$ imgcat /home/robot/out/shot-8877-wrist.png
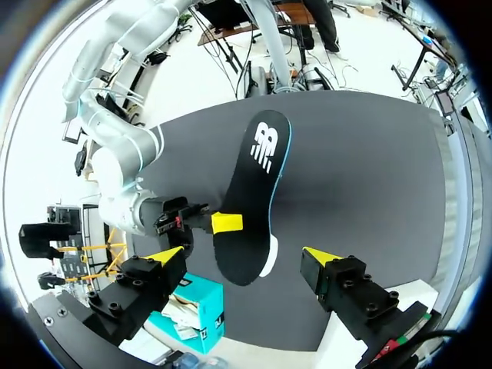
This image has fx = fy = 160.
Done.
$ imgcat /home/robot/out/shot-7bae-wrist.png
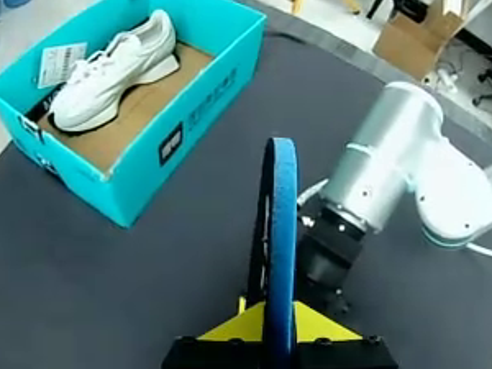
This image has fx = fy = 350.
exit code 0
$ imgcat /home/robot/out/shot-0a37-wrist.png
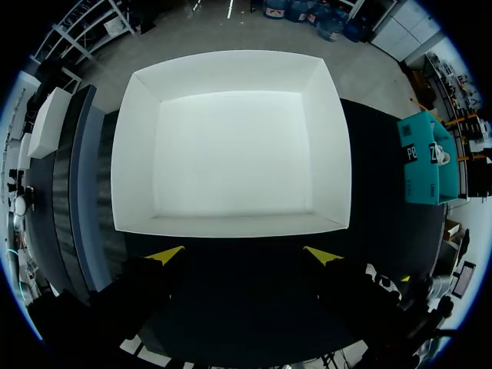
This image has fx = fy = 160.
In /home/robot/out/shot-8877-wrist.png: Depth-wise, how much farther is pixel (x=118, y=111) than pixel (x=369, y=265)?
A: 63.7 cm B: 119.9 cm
B

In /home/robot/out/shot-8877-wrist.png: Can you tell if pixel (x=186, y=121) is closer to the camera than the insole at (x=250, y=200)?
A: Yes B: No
B

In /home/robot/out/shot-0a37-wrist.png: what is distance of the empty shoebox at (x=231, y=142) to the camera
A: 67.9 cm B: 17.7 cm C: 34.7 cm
C

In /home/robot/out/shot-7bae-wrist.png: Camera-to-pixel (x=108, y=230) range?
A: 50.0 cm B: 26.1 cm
A

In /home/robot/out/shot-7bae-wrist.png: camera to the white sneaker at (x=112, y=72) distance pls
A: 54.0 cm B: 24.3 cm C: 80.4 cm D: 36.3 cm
A

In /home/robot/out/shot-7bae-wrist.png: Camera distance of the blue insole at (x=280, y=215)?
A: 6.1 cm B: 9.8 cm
B

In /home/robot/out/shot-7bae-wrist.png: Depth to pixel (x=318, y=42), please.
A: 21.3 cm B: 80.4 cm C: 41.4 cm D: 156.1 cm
B

